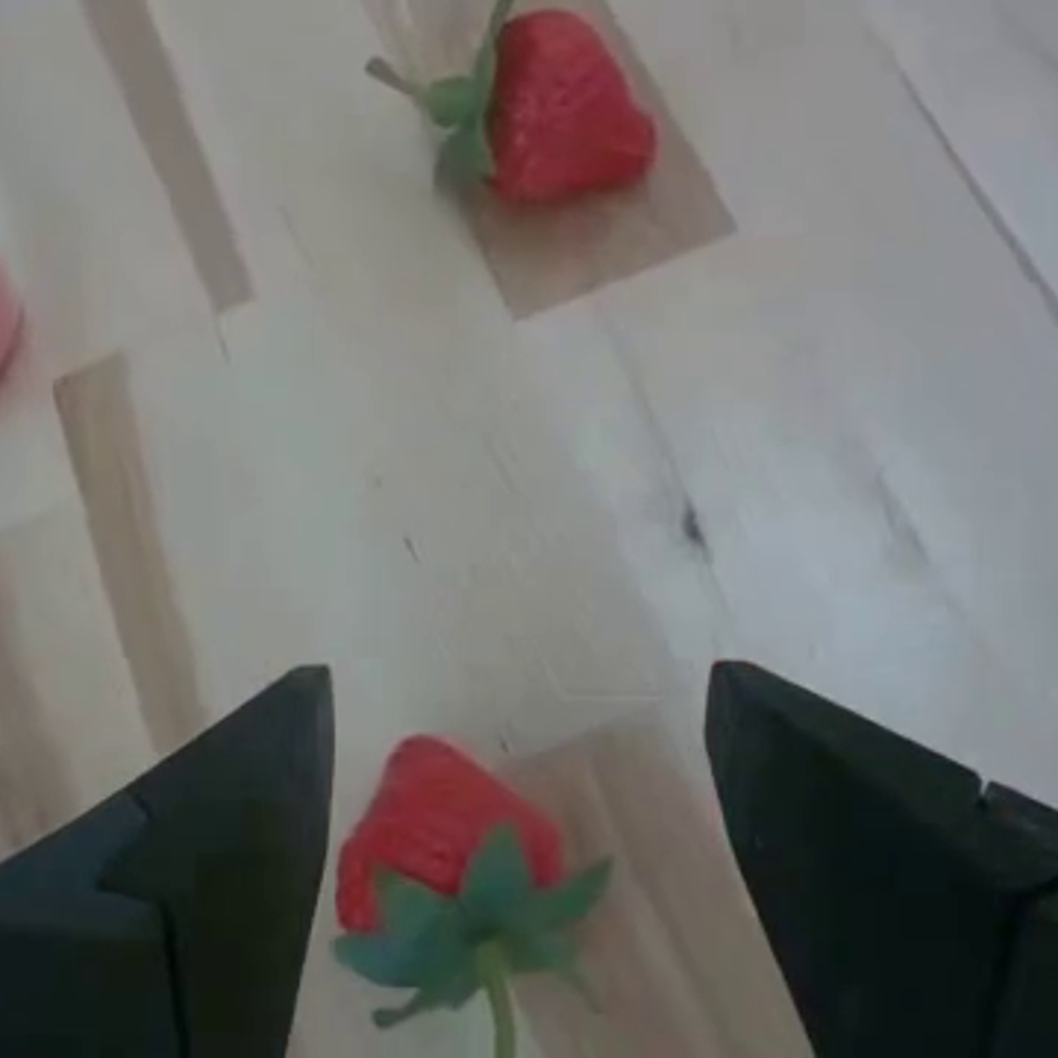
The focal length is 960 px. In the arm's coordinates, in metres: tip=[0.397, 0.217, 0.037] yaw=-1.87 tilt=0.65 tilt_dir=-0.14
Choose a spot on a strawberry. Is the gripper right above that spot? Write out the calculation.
Strawberry: at (445, 853)
Spot straight below the gripper: (536, 733)
Error right in the picture: about -0.011 m
Error up in the picture: about -0.018 m
Picture right, in the arm's axes = (cos(yaw), sin(yaw)) = (cos(-1.87), sin(-1.87)) = (-0.295, -0.956)
Picture up, in the arm's axes = (-sin(yaw), cos(yaw)) = (0.956, -0.295)
Move = error right * picture right + error up * picture up = -0.011 * (-0.295, -0.956) + (-0.018) * (0.956, -0.295) = (-0.014, 0.016) m
New position = tip + move = (0.397, 0.217) + (-0.014, 0.016) = (0.383, 0.233) m
Distance to move = sqrt((-0.014)^2 + 0.016^2) = 0.021 m
Lined up (within 0.02 m)? 0.021 >= 0.02, so no
